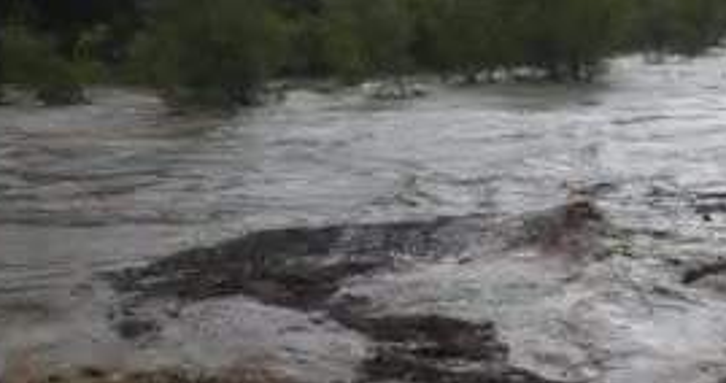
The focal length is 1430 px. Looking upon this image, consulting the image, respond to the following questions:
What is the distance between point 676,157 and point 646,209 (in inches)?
272

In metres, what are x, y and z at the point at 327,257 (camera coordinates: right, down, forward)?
(-0.37, 0.71, 15.63)

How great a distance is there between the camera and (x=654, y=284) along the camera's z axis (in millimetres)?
13536

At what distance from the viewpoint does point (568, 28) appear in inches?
1985

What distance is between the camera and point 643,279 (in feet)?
45.2

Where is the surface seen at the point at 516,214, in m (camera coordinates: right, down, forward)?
(1.95, 0.29, 18.07)

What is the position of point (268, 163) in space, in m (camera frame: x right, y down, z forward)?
(-1.67, -0.51, 25.62)

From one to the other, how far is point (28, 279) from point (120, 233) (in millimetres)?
2939

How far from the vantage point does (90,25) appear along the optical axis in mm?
61362

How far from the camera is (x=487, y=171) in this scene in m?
23.4

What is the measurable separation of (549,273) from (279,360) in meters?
3.89

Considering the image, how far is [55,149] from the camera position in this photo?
2901 cm

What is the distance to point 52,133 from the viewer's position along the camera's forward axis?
1301 inches

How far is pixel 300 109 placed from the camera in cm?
3946

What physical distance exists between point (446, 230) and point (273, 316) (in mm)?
4734

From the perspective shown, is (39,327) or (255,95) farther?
(255,95)

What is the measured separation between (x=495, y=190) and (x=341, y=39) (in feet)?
91.0

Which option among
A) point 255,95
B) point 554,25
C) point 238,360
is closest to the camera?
point 238,360

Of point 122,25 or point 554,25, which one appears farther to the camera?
point 122,25

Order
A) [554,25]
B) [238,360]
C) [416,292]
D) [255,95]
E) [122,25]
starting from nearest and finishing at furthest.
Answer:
[238,360]
[416,292]
[255,95]
[554,25]
[122,25]

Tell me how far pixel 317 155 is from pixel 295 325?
1466 centimetres

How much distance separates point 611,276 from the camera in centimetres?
1391
